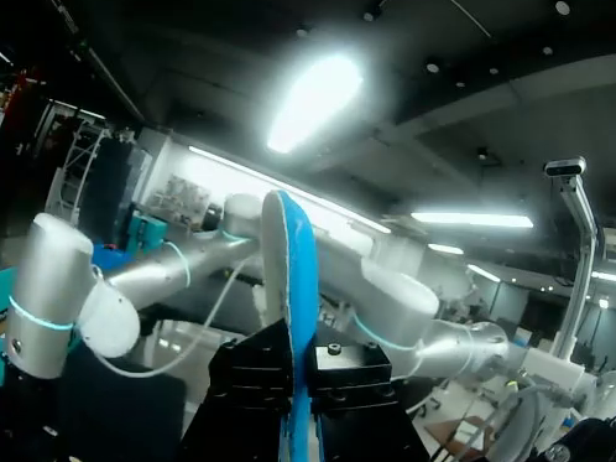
[request] From where the camera stands, is the surface at (345,39) or the surface at (79,182) closer?
[reply] the surface at (345,39)
[request] Which object lies further away from the lens, the surface at (214,141) or the surface at (460,31)?
[reply] the surface at (214,141)
[request] how far away is the surface at (79,182) from the surface at (460,31)
Give it in feet.
[reply] 16.4 ft
[request] Verify: the surface at (238,122) has smaller depth from the camera than the surface at (254,174). Reply YES or NO.
[reply] YES
[request] What's the distance from my viewpoint to the surface at (457,57) in feet?
[reply] 5.5 ft
[request] Estimate the true distance between the surface at (238,122) and the surface at (457,57). Give it in feet.
[reply] 14.6 ft
